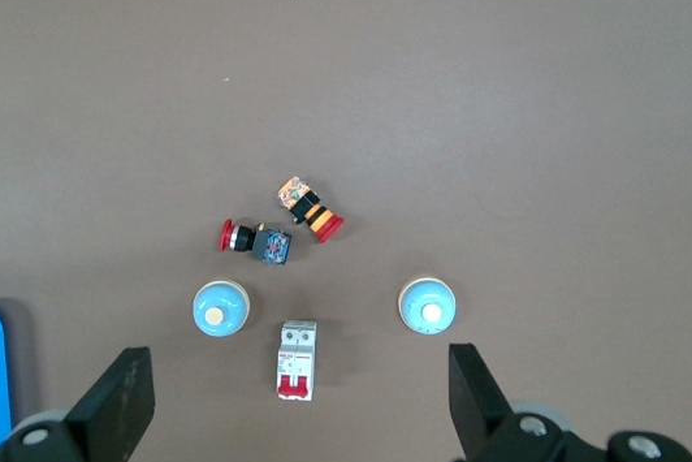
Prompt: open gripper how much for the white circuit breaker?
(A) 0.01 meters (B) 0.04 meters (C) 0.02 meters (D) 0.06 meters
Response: B

